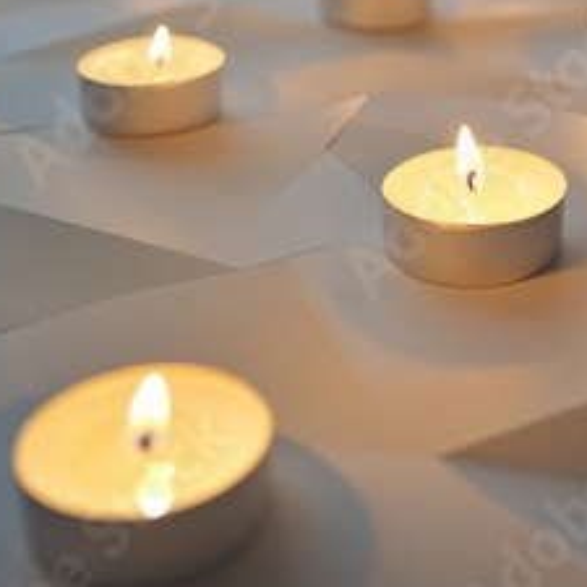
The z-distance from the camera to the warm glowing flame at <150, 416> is 327 mm.
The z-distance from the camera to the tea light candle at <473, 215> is 409 mm.
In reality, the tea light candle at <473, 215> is 37 mm wide.
